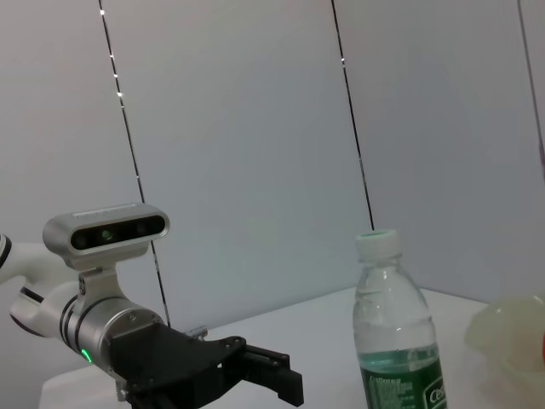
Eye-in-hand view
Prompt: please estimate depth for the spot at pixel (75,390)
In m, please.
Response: 0.70 m

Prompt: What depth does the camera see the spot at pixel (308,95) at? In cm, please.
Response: 94 cm

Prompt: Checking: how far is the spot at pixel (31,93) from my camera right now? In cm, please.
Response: 80 cm

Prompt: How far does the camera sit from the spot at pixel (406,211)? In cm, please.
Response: 87 cm

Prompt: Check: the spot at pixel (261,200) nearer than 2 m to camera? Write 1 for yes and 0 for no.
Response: 1

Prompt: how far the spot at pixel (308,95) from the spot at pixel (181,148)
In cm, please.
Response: 25 cm

